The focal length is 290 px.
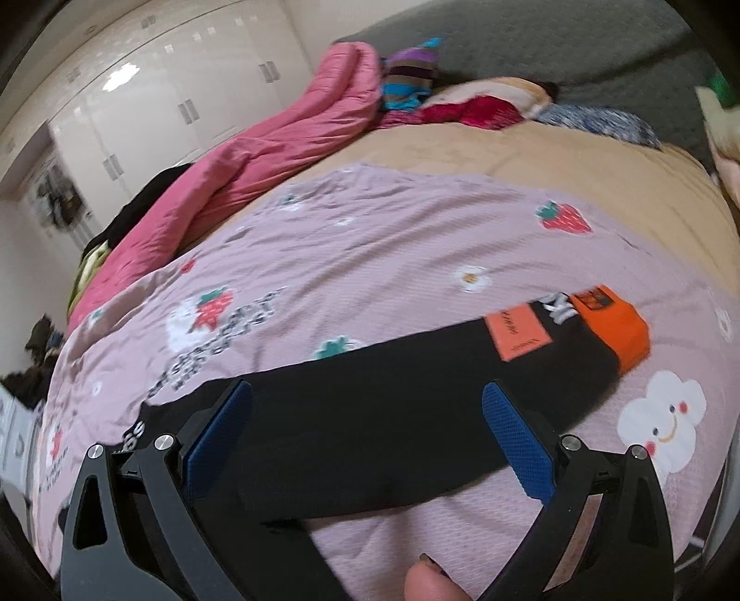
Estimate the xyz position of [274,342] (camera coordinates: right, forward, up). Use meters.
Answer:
(-0.097, 0.282, -0.040)

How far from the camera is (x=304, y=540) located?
0.130 m

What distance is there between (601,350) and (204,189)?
91.8 cm

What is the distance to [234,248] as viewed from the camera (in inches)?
20.00

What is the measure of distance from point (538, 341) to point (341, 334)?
0.561ft

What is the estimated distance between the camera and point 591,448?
0.370 ft

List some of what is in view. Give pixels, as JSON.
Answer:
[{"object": "orange cuff", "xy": [618, 331]}]

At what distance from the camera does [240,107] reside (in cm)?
184.1

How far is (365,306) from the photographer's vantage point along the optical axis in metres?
0.275

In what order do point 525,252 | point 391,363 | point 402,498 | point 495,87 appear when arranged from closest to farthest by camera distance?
point 402,498
point 391,363
point 525,252
point 495,87

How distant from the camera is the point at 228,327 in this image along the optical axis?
12.97 inches

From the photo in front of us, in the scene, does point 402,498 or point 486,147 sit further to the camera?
point 486,147

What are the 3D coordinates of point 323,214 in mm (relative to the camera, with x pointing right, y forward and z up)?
(-76, 467, 154)

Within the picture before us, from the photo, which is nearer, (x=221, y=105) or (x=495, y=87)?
(x=495, y=87)

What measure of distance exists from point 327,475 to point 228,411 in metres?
0.102

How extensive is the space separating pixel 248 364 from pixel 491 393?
246 millimetres

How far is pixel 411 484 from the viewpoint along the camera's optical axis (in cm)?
14.0

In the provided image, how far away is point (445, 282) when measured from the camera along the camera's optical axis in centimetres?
26.1
